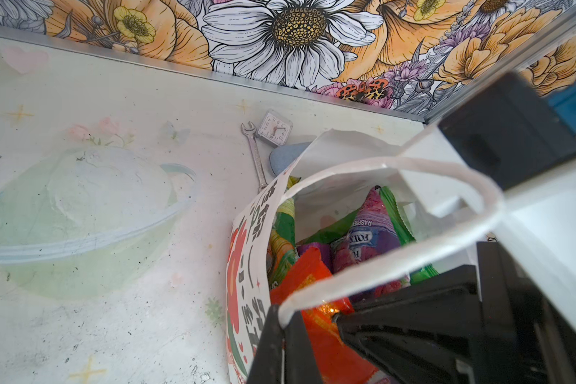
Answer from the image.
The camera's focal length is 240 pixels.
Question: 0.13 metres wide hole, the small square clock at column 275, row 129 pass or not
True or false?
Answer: True.

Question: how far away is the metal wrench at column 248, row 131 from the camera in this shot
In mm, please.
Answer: Its depth is about 469 millimetres.

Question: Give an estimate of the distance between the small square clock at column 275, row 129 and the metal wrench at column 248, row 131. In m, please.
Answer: Roughly 0.05 metres in a straight line.

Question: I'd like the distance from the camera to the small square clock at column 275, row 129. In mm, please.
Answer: About 475 millimetres from the camera.

